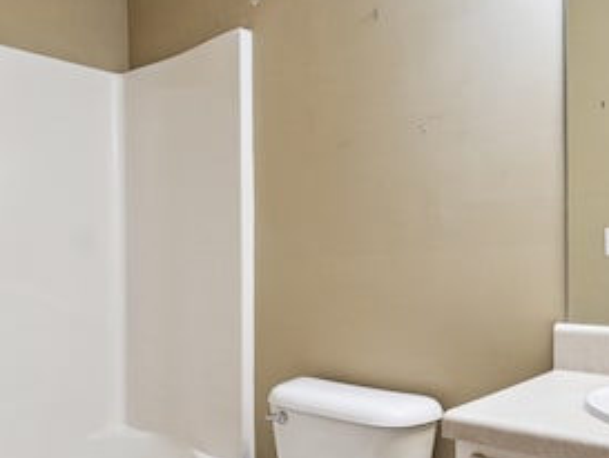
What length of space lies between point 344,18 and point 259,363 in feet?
3.62

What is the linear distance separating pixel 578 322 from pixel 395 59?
84 cm

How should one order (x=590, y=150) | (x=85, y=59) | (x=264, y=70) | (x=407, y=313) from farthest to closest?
(x=85, y=59) > (x=264, y=70) > (x=407, y=313) > (x=590, y=150)

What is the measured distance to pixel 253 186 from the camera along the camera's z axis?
2067 millimetres

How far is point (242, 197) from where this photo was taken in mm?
2051

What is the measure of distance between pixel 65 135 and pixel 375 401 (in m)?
1.55

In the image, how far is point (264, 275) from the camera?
2033 mm

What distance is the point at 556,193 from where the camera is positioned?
1457 millimetres

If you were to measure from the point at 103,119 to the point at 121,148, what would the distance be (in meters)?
0.13

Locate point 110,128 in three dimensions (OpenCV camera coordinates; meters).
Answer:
(-0.79, -0.40, 2.49)

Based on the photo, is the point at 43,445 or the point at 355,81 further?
the point at 43,445

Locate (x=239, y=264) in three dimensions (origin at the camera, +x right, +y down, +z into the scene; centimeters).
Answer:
(-22, 12, 205)

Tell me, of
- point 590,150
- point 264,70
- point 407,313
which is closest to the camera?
point 590,150

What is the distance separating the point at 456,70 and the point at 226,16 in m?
0.95

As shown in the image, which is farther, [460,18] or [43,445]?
[43,445]

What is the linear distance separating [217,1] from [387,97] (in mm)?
854

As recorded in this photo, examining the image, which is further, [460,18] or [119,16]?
[119,16]

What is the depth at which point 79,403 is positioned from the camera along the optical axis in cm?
229

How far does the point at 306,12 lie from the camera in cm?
195

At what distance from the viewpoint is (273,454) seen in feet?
6.56

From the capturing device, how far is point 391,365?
1705 millimetres

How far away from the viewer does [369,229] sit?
1.77m

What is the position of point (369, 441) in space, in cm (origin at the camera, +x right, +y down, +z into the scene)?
(16, 53, 151)
